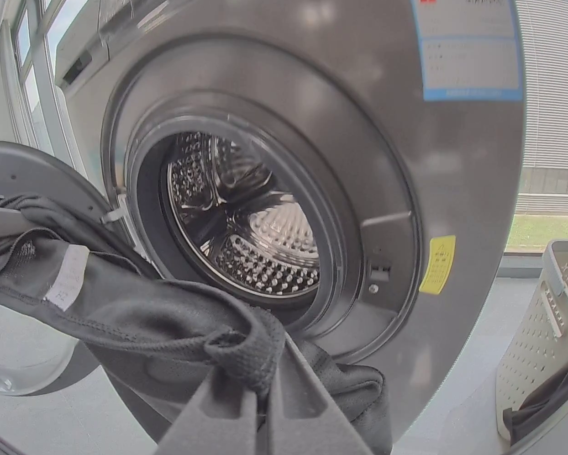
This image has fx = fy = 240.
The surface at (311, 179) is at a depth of 19 cm.
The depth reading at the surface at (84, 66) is 21 cm.
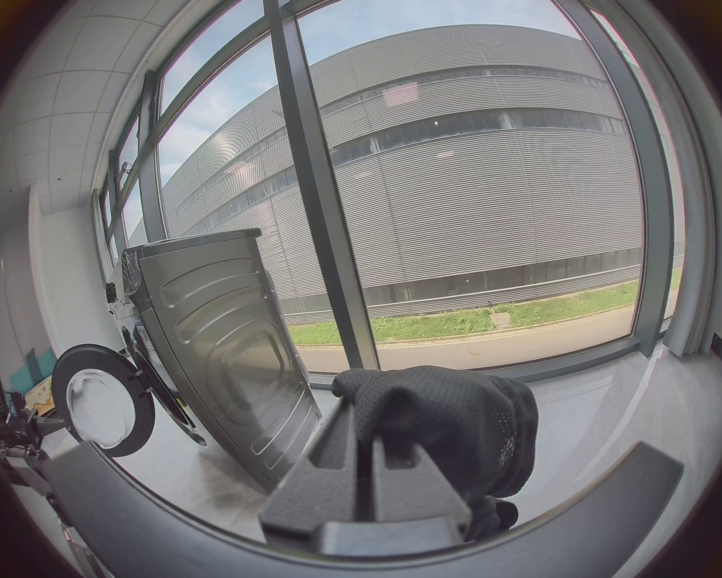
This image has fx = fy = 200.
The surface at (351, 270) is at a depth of 75 cm.
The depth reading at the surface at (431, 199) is 62 cm.
